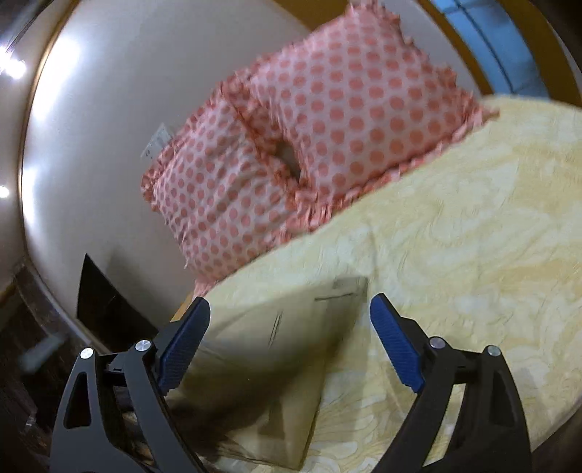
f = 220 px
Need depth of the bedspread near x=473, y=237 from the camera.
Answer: about 15.3 centimetres
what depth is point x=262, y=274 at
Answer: about 46.0 centimetres
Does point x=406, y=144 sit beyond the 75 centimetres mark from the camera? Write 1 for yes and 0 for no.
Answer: 0
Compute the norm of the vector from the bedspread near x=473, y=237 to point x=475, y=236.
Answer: about 0.3 centimetres
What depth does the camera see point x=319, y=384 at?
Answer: about 15.6 centimetres
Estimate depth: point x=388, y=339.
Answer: about 8.9 centimetres
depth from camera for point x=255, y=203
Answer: about 52.4 centimetres
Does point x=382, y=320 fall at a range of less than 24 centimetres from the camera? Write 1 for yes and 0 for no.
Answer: 1
